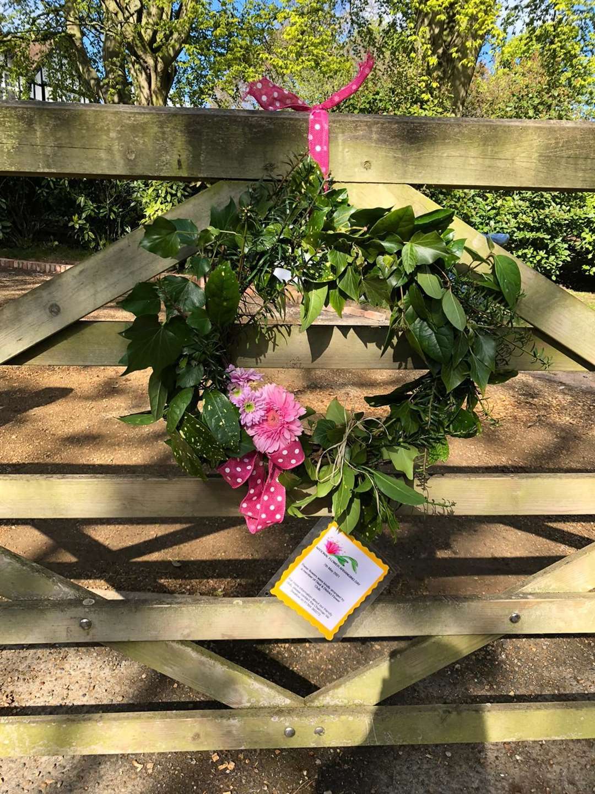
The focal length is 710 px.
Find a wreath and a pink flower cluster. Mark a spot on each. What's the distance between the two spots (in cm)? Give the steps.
Wreath: pixel (323, 274), depth: about 72.8 cm
Pink flower cluster: pixel (264, 409), depth: about 76.1 cm
Difference in the image plane: about 15.3 cm
Depth difference = 76.1 - 72.8 = 3.3 cm
Straight-line distance = sqrt(difference in the image plane^2 + depth difference^2) = sqrt(15.3^2 + 3.3^2) = 15.7 cm
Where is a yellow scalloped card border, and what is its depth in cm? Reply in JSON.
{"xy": [353, 608], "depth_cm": 87.2}
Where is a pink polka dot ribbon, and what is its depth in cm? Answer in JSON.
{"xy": [317, 111], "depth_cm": 73.6}
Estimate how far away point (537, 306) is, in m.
0.800
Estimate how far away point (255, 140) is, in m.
0.737
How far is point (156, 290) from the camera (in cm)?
72.4
